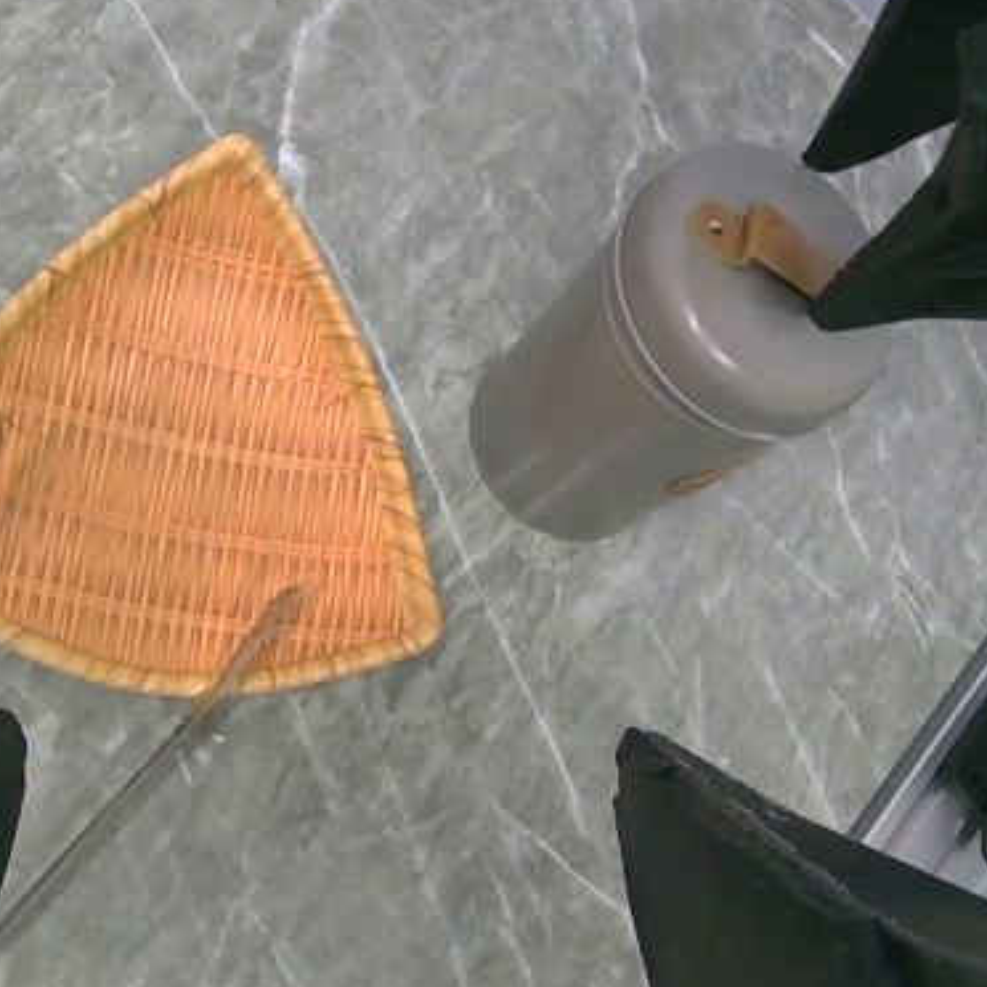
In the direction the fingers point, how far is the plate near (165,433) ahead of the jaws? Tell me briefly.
It's 271 millimetres.
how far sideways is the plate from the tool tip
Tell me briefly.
82 millimetres to the left, more or less.
